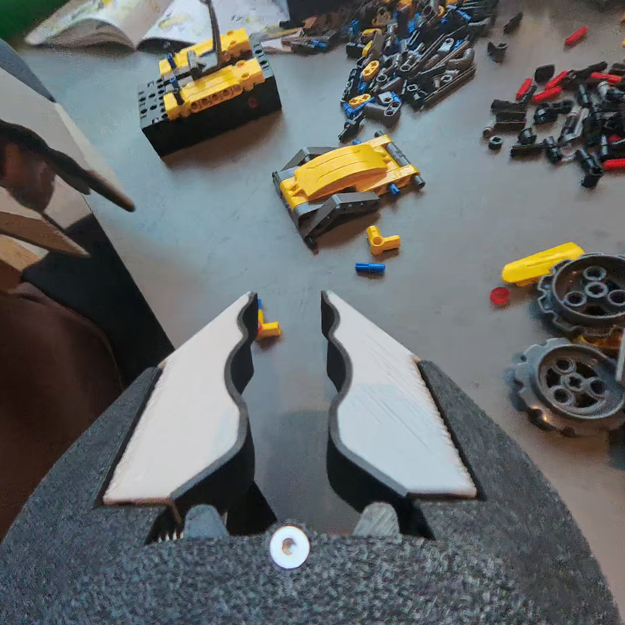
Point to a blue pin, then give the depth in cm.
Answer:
(369,267), 18.8 cm

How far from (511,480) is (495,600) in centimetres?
2.6

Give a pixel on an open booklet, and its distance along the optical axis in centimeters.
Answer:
[160, 5], 37.3 centimeters

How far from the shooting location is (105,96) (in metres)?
0.33

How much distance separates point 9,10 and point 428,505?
0.67 meters

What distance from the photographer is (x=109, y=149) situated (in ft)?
0.95

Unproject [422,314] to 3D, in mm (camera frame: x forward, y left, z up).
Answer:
(177, -55, -2)

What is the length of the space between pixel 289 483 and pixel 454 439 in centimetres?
9.9

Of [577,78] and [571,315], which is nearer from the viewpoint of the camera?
[571,315]

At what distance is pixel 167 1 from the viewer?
0.38m

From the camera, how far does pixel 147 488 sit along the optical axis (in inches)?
2.36

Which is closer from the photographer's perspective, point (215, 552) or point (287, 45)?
point (215, 552)

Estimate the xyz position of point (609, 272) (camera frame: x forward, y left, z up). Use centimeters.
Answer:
(15.9, -12.9, 1.6)

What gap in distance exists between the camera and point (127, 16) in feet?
1.15

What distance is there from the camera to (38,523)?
2.09 inches

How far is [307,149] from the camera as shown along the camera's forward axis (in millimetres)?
221

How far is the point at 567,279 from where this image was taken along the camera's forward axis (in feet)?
0.54

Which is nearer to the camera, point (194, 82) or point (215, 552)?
point (215, 552)

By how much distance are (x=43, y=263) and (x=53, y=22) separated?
1.067 ft
